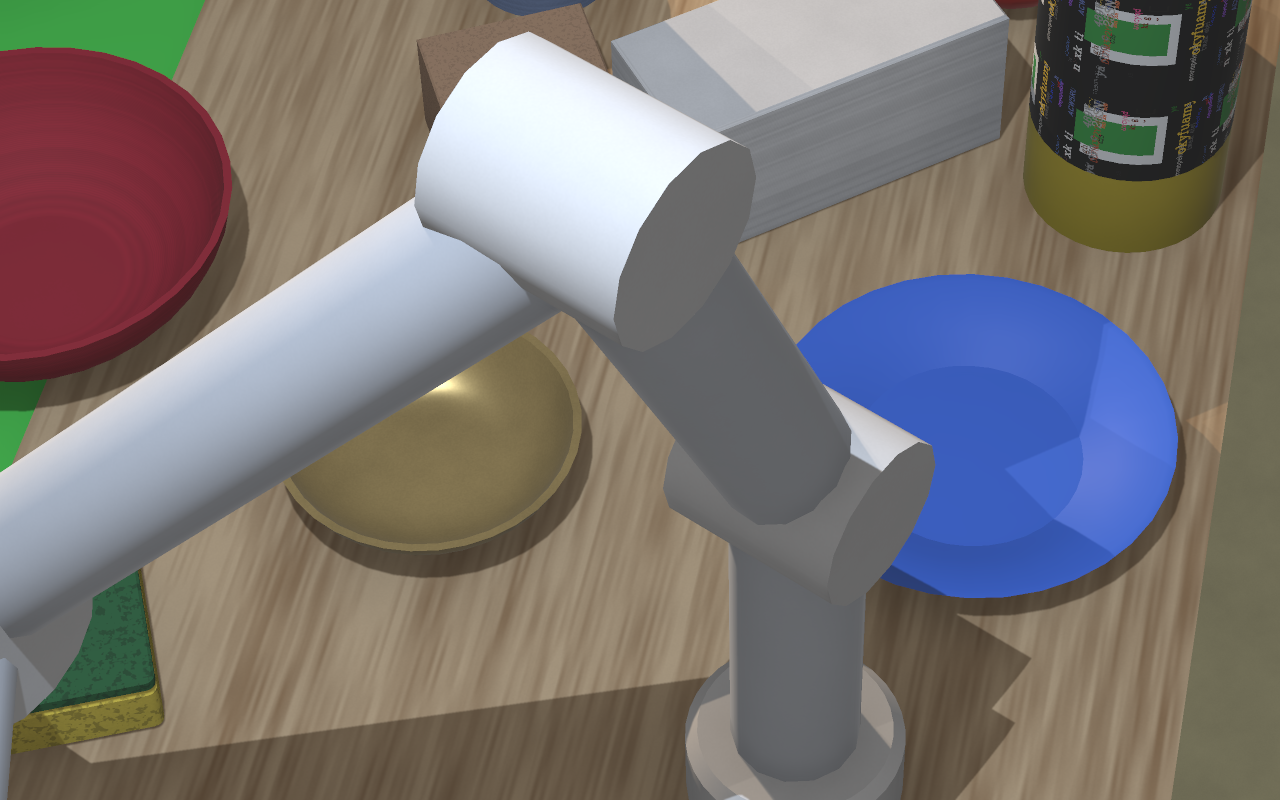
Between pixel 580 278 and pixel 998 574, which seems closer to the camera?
pixel 580 278

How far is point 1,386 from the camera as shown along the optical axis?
4.169ft

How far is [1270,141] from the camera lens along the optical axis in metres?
2.41

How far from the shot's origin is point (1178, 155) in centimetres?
125.6

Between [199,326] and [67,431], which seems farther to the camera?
[199,326]

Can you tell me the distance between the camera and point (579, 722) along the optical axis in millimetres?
1170

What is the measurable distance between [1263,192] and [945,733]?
50.53 inches

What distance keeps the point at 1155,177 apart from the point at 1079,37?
0.07 meters

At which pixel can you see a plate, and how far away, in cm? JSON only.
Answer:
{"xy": [1006, 427], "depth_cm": 123.9}

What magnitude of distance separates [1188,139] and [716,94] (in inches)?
6.79

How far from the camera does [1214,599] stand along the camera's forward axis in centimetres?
216.5

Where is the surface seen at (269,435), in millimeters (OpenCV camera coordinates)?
(-93, 9, 865)

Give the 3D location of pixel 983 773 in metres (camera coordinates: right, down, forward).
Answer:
(0.115, 0.125, 1.153)

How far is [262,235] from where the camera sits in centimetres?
131.2

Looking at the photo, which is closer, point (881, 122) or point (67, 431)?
point (67, 431)

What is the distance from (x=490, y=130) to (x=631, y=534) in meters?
0.44

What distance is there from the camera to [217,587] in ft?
3.97

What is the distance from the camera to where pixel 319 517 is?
1.19m
